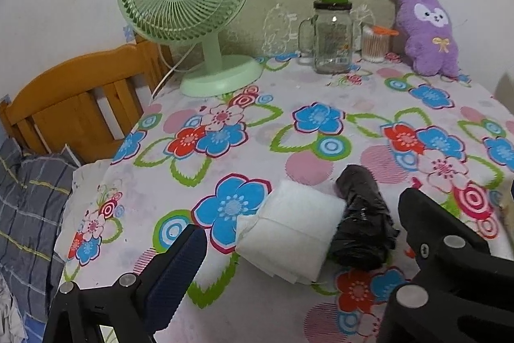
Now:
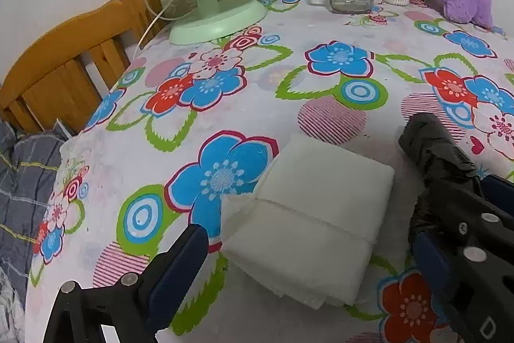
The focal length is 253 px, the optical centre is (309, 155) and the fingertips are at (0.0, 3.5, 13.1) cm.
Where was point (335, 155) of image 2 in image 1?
[308, 193]
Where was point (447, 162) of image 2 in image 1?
[364, 200]
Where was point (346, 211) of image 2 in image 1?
[314, 226]
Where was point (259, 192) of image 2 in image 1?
[259, 214]
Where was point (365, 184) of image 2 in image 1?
[326, 211]
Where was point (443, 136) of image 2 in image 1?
[367, 181]
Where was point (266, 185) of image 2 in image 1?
[263, 211]
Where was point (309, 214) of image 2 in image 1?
[290, 227]
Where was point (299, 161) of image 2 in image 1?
[285, 196]
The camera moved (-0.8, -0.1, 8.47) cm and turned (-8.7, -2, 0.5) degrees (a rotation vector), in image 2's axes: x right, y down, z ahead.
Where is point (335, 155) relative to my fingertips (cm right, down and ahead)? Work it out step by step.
In image 1: (308, 193)
Lens distortion: small
With the camera's turn undone = (308, 193) rotated by (8.7, 2, -0.5) degrees = (317, 154)
Disparity in x = 317 - 335 = -18 px
Pixels from centre = 317 - 309 = 8 px
Depth = (focal length * move right - pixels from centre * move ahead) / disparity = (253 * (-0.8) - 8 * 8.47) / (-18) = (-202.4 - 67.76) / (-18) = -270.16 / (-18) = 15.0 cm
Right of the camera = (x - centre x) * depth / focal length = (335 - 309) * 15.0 / 253 = 1.5 cm
Down from the camera = (y - centre y) * depth / focal length = (155 - 155) * 15.0 / 253 = 0.0 cm
From the fingertips = (right, down, depth) - fingertips = (1.5, 0.0, 15.0) - (0.0, 3.5, 13.1) = (1.5, -3.5, 1.9) cm
Between the fingers? no
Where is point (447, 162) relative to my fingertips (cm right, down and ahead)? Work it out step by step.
In image 1: (364, 200)
Lens distortion: too large to triangulate
Estimated depth ≈ 11.6 cm
Right of the camera ≈ 7.1 cm
Down from the camera ≈ 0.4 cm
From the fingertips = (right, down, depth) - fingertips = (7.1, 0.4, 11.6) - (0.0, 3.5, 13.1) = (7.1, -3.1, -1.5) cm
Between the fingers? no
